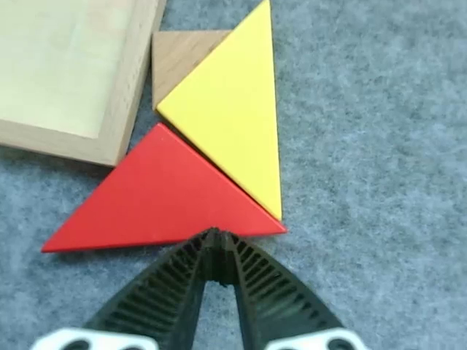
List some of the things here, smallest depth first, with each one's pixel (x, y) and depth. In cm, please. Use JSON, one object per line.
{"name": "red triangle block", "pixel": [163, 191], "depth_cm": 12.7}
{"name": "yellow triangle block", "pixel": [225, 106], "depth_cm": 13.4}
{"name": "wooden triangle block", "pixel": [175, 54], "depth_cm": 13.8}
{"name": "wooden tray", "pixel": [73, 73], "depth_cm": 14.2}

